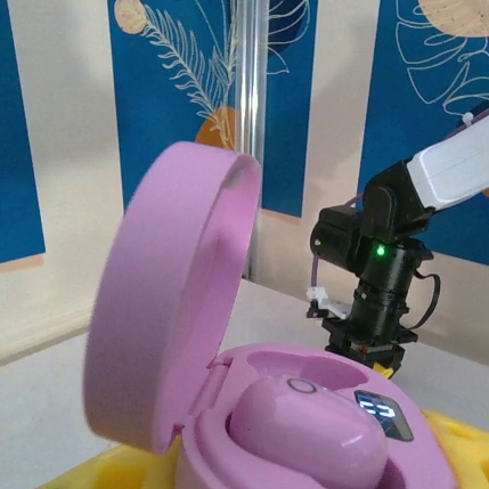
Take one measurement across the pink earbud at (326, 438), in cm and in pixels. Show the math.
Actual span ≈ 2.3 cm
Opposite edges: (239, 397), (385, 466)
Span in pixels = sqrt((385 - 239)^2 + (466 - 397)^2) = 161 px
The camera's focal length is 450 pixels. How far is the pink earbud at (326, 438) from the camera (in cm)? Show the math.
Depth = focal length * actual span / span in pixels = 450 * 2.3 / 161 = 6.4 cm
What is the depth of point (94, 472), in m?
0.068
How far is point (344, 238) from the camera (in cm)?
51.1
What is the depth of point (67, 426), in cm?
47.8
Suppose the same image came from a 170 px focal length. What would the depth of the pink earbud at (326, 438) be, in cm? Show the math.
Depth = focal length * actual span / span in pixels = 170 * 2.3 / 161 = 2.4 cm
